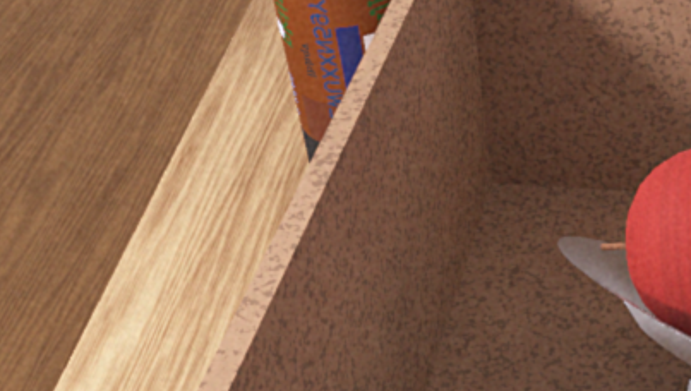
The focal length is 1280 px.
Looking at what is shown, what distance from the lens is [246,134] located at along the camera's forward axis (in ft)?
2.529

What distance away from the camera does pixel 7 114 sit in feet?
6.836

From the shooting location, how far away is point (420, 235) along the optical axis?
556 millimetres

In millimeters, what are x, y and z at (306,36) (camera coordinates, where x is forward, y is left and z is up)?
(639, 19, 79)

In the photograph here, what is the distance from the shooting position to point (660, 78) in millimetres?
619

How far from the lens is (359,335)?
47.9cm

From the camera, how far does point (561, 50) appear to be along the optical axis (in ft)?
2.053

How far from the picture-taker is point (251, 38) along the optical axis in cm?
86.0

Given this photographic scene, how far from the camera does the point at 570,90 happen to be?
25.15 inches

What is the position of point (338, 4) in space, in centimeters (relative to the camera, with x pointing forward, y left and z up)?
(62.0, 0.3, 9.2)

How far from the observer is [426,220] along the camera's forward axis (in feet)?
1.845
